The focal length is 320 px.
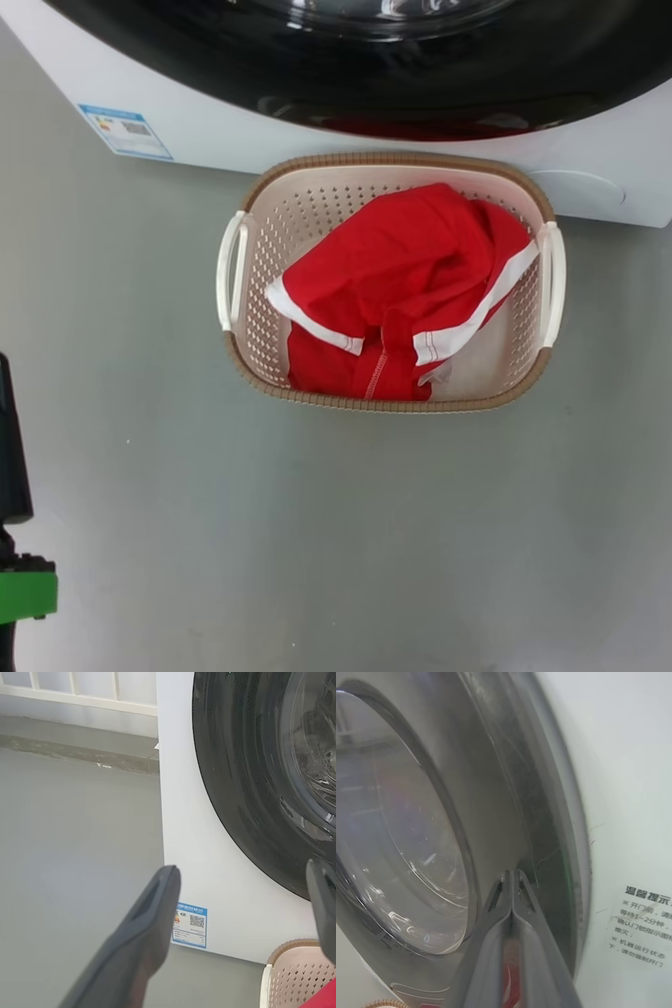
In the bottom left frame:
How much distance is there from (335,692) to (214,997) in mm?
486

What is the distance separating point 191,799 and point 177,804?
2.2cm

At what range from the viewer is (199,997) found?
0.54 m

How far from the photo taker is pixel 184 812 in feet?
1.45

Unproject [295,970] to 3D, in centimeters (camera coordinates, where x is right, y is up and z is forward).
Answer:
(18.7, -19.6, 45.8)

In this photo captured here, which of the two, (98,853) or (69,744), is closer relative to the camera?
(98,853)

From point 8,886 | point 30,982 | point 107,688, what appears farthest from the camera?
point 107,688

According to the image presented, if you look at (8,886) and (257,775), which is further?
(8,886)

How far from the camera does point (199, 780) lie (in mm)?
404

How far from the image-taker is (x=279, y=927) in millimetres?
486

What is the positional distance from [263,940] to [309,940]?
87 mm

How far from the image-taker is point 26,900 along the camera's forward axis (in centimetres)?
74.0

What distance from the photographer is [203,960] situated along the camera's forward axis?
1.950 feet

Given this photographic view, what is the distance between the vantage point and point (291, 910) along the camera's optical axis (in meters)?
0.46

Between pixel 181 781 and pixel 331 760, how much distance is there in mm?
192

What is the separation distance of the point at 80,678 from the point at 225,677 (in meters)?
1.02

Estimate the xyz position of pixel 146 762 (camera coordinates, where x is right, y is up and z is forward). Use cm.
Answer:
(-7.4, 27.9, 117.5)

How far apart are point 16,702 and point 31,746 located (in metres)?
0.23

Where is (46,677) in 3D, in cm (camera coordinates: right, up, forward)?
(-43.1, 58.7, 122.5)

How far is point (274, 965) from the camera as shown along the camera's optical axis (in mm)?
422

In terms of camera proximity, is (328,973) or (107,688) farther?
(107,688)

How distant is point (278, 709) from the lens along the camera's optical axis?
0.33 meters

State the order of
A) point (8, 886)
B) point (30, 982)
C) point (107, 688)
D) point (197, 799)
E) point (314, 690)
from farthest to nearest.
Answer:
point (107, 688) → point (8, 886) → point (30, 982) → point (197, 799) → point (314, 690)
